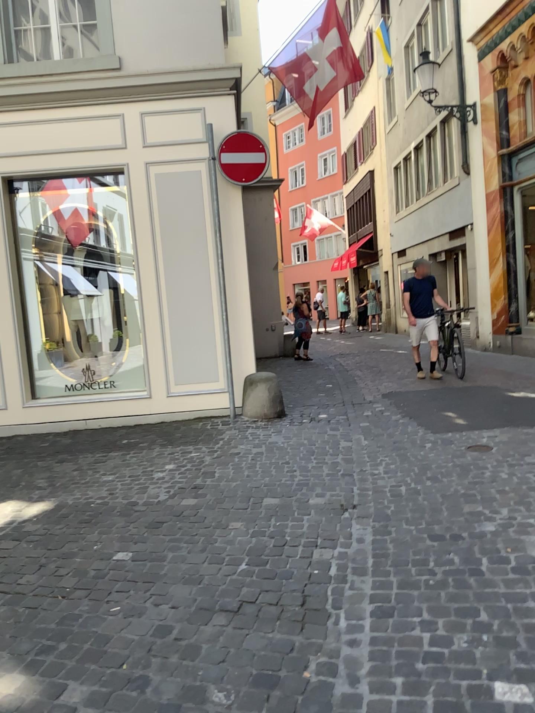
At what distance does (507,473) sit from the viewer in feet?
12.7

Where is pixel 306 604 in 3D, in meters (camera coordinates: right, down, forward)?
(0.17, 1.09, 2.58)

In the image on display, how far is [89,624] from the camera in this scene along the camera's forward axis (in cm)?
251

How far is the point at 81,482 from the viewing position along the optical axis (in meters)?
4.43

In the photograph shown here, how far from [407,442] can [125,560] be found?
2.64m

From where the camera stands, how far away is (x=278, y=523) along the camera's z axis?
346cm

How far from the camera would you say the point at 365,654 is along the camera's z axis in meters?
2.20

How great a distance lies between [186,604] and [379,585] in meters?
0.87

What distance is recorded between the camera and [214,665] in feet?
7.19

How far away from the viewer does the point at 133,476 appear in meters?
4.45

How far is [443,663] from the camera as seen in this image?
2107 millimetres

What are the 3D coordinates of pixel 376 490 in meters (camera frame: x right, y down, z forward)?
(0.71, 0.90, 3.90)

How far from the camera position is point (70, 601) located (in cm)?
271

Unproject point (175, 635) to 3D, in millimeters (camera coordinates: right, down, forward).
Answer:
(-378, 1141, 2396)

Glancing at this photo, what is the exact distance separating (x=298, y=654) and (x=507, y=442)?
288 cm

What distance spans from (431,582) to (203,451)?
8.76ft

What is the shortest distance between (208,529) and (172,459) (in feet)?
4.76
